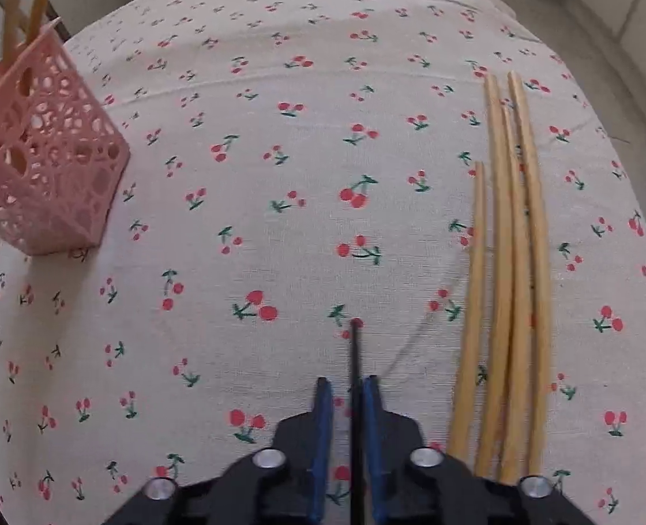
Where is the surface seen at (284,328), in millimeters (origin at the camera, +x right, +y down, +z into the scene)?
(-15, 25, 132)

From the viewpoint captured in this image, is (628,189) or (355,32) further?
(355,32)

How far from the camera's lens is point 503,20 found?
0.212 metres

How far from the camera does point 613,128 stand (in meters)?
0.489

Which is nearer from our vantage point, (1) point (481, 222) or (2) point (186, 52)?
(1) point (481, 222)

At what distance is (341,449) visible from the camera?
0.112 metres

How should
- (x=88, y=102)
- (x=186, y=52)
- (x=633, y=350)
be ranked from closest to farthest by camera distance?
1. (x=633, y=350)
2. (x=88, y=102)
3. (x=186, y=52)

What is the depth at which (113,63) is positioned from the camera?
231mm

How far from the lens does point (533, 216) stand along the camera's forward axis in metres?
0.139

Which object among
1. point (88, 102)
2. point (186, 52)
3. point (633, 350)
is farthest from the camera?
point (186, 52)

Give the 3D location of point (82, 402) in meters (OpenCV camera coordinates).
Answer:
(-0.113, 0.060, 0.128)

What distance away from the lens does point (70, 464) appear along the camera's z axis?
4.59 inches

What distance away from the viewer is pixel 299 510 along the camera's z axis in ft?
0.200

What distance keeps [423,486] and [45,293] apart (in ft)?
0.665

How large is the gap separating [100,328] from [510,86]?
25.9 cm

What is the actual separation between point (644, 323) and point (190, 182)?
0.757 ft

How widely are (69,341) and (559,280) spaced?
0.753 feet

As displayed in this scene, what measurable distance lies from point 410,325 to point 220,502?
91 millimetres

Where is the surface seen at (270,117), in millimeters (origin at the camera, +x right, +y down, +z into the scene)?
(-28, -78, 178)

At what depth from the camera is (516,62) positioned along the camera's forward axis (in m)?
0.190

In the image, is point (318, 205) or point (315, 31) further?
point (315, 31)

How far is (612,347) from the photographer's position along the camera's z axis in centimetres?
11.2

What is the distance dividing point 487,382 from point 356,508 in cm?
6.6
